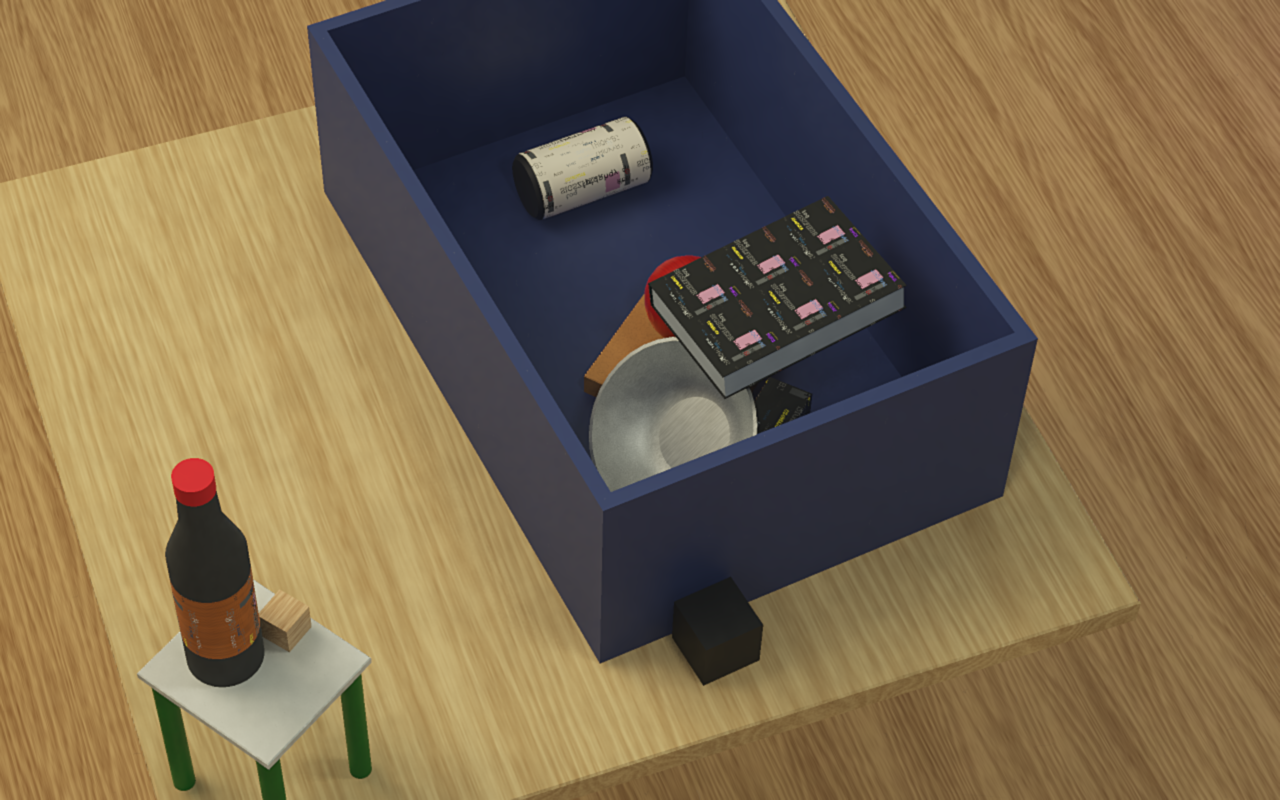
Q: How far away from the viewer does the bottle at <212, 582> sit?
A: About 6.3 ft
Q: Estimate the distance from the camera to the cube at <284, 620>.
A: About 6.6 ft
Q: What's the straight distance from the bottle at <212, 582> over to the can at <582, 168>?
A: About 2.4 ft
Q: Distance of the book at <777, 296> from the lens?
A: About 7.4 ft
